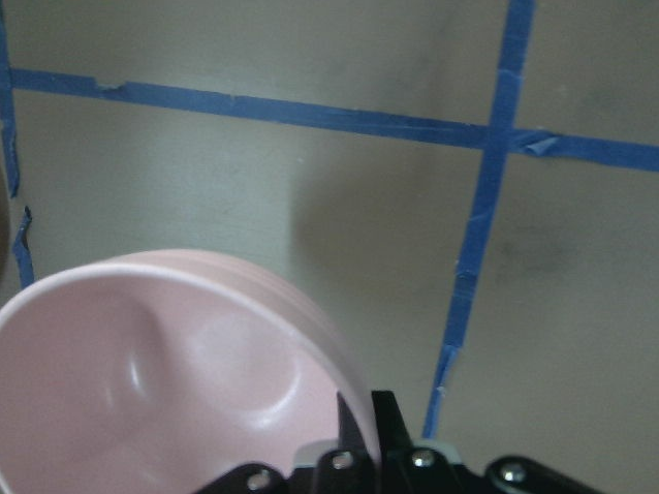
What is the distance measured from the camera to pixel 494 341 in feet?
0.749

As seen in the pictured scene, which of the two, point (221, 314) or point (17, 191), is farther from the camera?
point (17, 191)

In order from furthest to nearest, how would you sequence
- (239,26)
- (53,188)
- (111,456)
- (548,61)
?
1. (53,188)
2. (239,26)
3. (548,61)
4. (111,456)

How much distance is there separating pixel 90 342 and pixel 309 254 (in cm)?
10.7

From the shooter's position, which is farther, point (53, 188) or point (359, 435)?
point (53, 188)

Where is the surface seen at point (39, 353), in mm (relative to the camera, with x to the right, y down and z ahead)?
(-86, 32, 142)

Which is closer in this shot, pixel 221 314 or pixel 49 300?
pixel 49 300

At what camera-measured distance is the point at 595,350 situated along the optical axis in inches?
8.59

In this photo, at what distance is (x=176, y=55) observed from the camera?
0.217 metres

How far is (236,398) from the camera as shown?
17.9 centimetres

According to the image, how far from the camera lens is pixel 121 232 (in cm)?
25.5

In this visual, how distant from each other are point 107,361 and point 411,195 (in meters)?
0.138

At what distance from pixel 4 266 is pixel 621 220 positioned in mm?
322

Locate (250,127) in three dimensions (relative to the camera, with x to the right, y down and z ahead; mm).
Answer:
(-36, -55, 221)

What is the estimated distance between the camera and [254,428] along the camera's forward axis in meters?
0.179

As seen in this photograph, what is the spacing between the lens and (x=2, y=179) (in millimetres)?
260

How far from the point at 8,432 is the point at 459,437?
0.201m

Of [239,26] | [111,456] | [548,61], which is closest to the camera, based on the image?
[111,456]

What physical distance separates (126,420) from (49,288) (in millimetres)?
64

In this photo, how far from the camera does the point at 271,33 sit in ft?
0.673

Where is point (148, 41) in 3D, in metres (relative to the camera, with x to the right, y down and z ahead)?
(-0.082, -0.093, 0.218)

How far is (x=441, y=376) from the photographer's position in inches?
9.46

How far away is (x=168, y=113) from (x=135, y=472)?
154 millimetres
